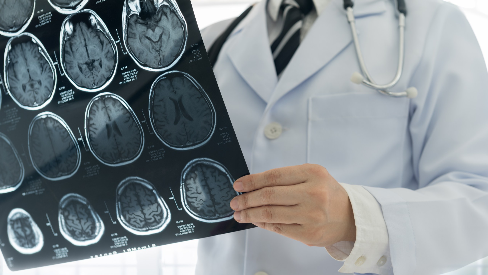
What's the straight distance from the point at (272, 181) over to the lab coat pocket at (358, 137)? Use mm. -> 188
Looking at this photo, is the lab coat pocket or the point at (272, 181) farther from where the picture was taken? -> lab coat pocket
Report the depth value at the point at (329, 94). Use mm. -> 529
Work out how far the point at (122, 35) is from the camera's viewpoint. Use mm. -> 397
So how far is the point at (329, 94) from the point at (459, 127)? Use mm. -> 157
Compute the depth of the point at (459, 127) in camera coordinates. Use mm. -> 478
